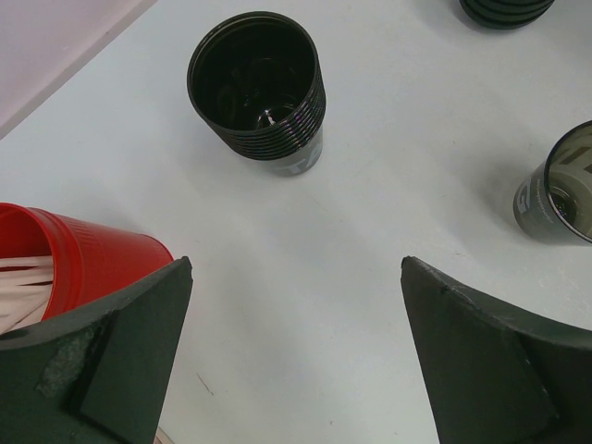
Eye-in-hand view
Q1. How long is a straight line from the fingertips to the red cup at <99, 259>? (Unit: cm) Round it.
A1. 18 centimeters

